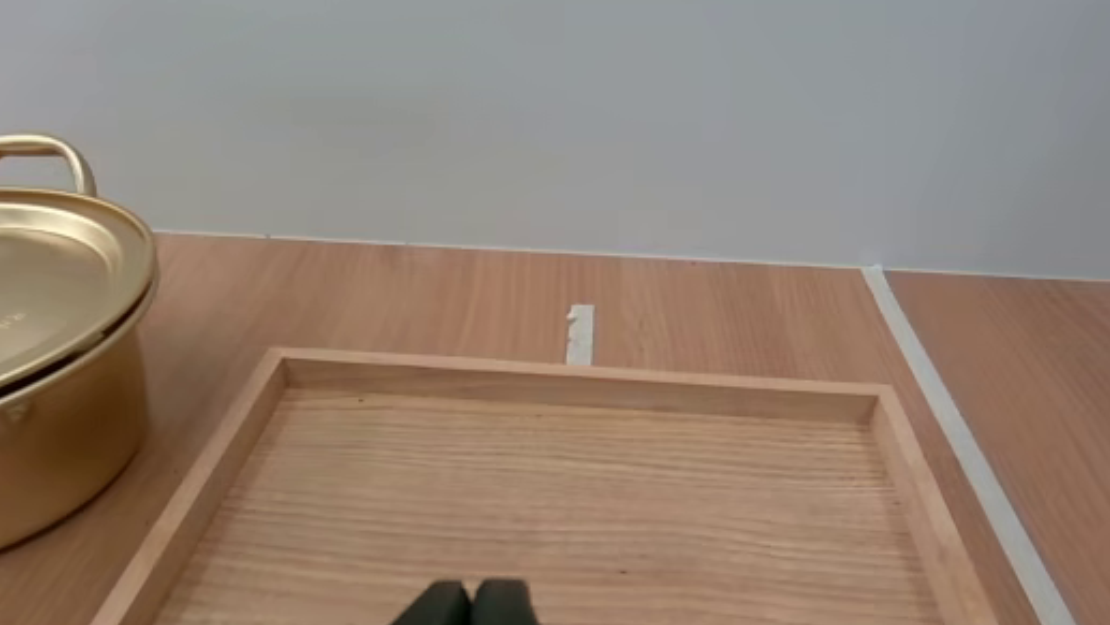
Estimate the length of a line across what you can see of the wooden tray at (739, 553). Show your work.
Physical size: about 26.2 cm
Opposite edges: (151, 534), (982, 590)
Apparent size = sqrt((982 - 151)^2 + (590 - 534)^2) = 833 px
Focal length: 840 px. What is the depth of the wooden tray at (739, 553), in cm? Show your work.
Depth = focal length * physical size / apparent size = 840 * 26.2 / 833 = 26.4 cm
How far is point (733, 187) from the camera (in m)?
0.46
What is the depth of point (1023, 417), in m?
0.37
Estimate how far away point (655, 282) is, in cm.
46.0
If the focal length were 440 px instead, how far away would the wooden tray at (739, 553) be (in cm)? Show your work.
Depth = focal length * physical size / apparent size = 440 * 26.2 / 833 = 13.8 cm
